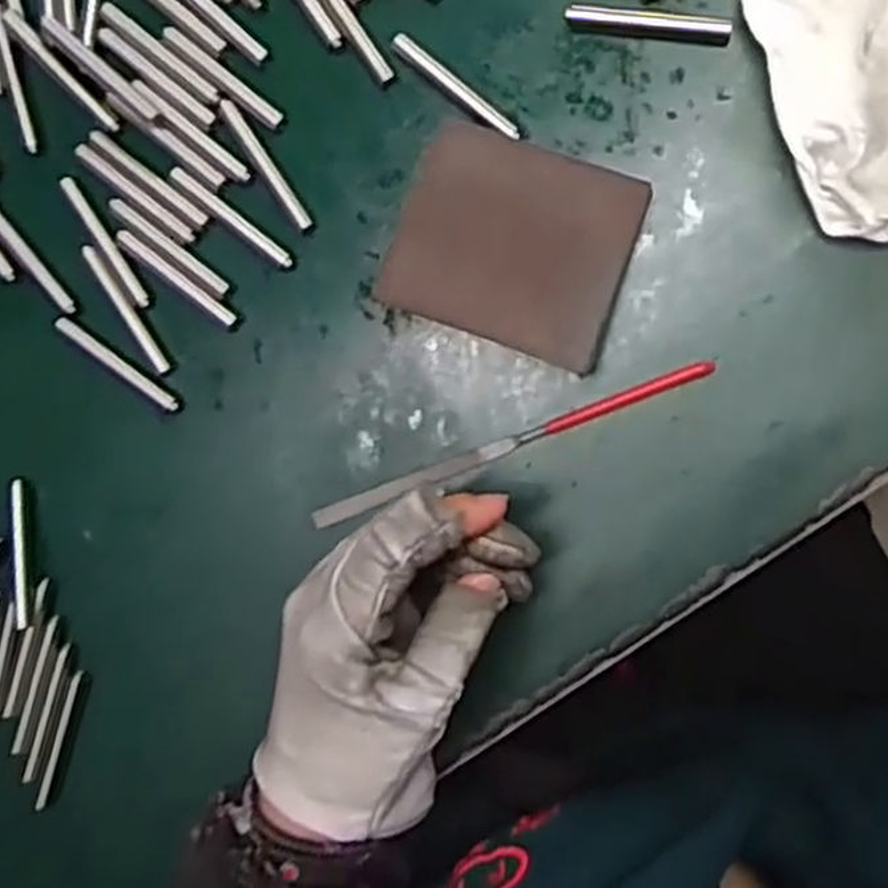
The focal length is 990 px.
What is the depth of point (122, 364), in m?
0.383
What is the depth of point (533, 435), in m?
0.373
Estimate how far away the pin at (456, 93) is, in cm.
36.7
